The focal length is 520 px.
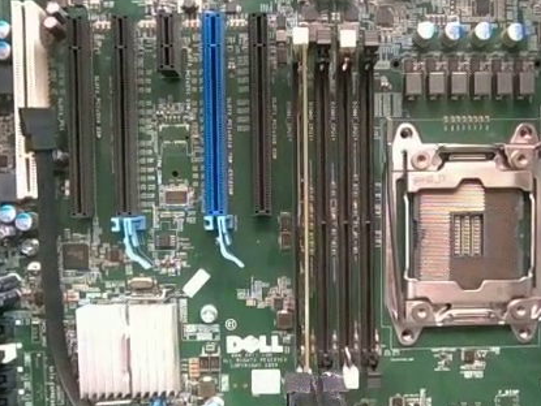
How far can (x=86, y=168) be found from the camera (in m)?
0.239

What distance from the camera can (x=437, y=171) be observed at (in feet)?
0.773

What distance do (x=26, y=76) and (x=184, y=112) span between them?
0.069 m

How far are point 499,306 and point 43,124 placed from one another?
0.221m

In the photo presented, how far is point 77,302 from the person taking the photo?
9.53 inches

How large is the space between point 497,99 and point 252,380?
17.6 cm

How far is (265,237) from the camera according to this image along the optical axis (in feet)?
0.789

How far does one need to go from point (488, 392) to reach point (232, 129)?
17.5cm

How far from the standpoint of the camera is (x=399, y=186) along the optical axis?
23.8 cm

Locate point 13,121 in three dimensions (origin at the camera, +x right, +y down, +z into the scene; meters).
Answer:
(-0.119, -0.038, 0.244)

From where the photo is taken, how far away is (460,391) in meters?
0.238

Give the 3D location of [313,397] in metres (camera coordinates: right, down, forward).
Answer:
(0.012, 0.053, 0.137)

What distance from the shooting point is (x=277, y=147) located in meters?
0.241

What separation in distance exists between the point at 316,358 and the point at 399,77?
0.449 ft

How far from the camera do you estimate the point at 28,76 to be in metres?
0.228

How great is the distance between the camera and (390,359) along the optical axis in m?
0.239

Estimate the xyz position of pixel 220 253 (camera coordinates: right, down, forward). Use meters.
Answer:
(-0.023, 0.024, 0.241)

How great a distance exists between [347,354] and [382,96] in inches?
4.77
